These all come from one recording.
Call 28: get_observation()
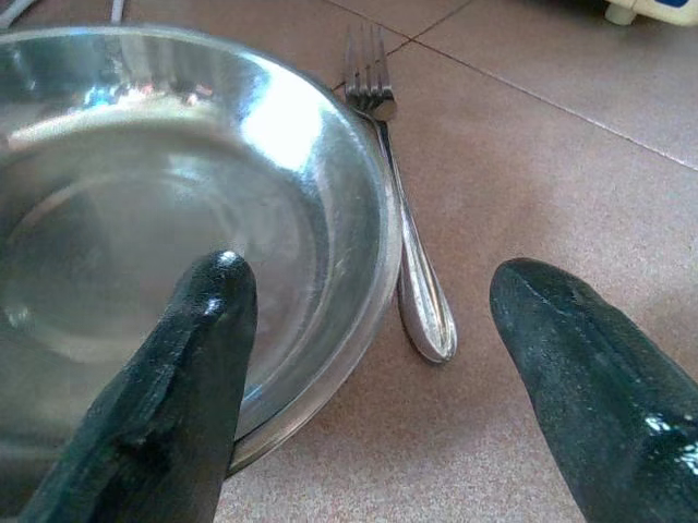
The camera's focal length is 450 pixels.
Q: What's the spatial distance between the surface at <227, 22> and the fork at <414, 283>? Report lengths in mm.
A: 196
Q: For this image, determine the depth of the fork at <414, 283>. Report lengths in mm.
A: 158
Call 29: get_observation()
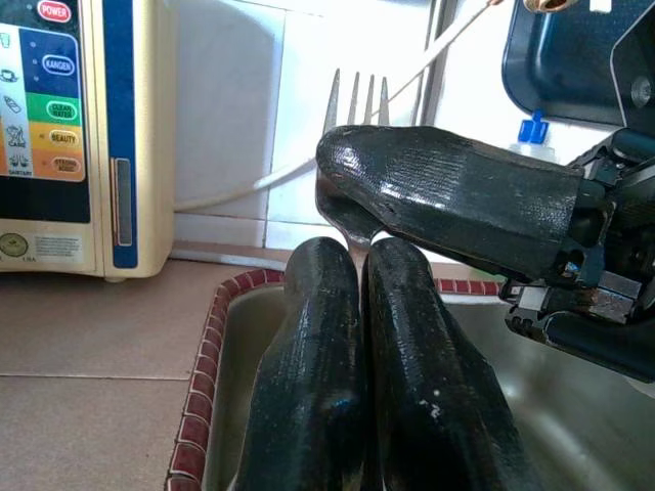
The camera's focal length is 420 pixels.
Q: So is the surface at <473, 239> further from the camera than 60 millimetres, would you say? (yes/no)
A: yes
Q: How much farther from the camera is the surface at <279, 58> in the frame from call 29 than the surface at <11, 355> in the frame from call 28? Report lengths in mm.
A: 338
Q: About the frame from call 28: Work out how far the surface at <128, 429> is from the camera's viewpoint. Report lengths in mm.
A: 56
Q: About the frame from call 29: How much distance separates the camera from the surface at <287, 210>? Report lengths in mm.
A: 514
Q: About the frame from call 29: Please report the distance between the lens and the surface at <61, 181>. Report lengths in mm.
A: 302
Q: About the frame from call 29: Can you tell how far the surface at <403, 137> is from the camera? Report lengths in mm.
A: 111
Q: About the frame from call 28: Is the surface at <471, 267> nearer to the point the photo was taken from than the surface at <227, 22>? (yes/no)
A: yes
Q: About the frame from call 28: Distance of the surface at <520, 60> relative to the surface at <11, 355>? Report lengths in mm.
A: 288
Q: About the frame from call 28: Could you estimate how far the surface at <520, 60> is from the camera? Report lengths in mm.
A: 267
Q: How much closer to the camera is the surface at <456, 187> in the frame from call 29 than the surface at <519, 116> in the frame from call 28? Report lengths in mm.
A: 132
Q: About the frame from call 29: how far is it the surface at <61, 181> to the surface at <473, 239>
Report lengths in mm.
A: 311
